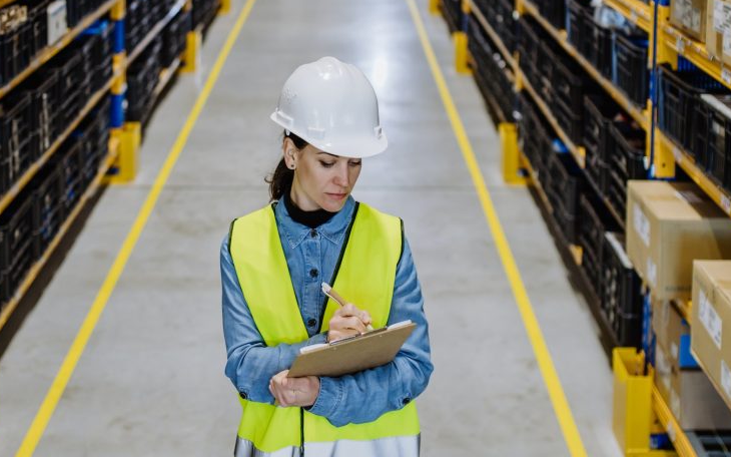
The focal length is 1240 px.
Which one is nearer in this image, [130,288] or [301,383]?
[301,383]

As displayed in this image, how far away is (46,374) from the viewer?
610cm

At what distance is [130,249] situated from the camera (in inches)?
314

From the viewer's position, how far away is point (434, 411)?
5.77 meters

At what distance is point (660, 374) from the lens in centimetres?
518

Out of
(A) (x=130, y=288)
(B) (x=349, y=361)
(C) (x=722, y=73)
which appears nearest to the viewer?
(B) (x=349, y=361)

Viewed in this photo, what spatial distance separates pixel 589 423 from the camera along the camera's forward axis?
5.69 m

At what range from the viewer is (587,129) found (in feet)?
23.0

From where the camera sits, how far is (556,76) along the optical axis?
793cm

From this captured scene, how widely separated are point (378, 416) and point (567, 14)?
5.25 meters

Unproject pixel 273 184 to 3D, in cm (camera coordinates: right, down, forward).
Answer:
(-22, -11, 302)

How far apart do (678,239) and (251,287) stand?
2371 mm

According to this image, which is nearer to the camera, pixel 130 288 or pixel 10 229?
pixel 10 229

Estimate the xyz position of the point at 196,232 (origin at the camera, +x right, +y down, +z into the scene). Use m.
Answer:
(-1.14, 0.02, 8.35)

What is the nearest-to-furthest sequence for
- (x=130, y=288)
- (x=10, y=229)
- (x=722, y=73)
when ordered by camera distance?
(x=722, y=73), (x=10, y=229), (x=130, y=288)

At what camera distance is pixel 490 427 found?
5.64 m

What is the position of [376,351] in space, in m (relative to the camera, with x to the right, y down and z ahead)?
(0.02, 0.27, 2.72)

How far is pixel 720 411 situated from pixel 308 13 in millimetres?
13270

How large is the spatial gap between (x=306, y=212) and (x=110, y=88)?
22.1 feet

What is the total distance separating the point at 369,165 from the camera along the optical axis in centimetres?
997

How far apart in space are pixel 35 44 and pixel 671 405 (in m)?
3.86

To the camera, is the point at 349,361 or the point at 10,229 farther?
the point at 10,229

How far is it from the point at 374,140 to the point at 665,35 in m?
2.78
